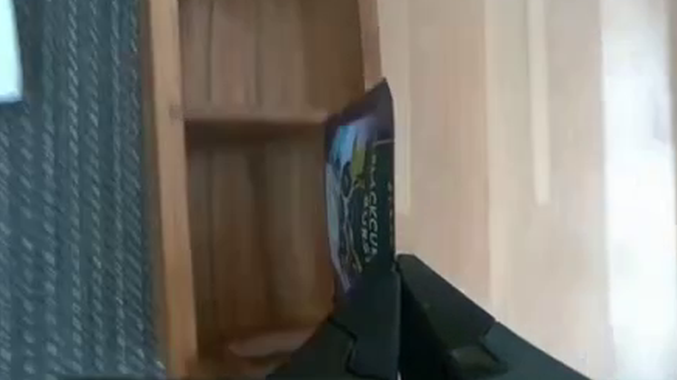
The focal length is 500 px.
More than 8 cm between the camera and the point at column 55, row 95?
(A) No
(B) Yes
(B)
I'm wondering how far the point at column 609, row 117 is from the point at column 55, row 95.
(A) 14.6 cm
(B) 20.9 cm
(C) 30.1 cm
(C)
camera to the point at column 233, row 165 distance pls
(A) 20.3 cm
(B) 42.0 cm
(A)
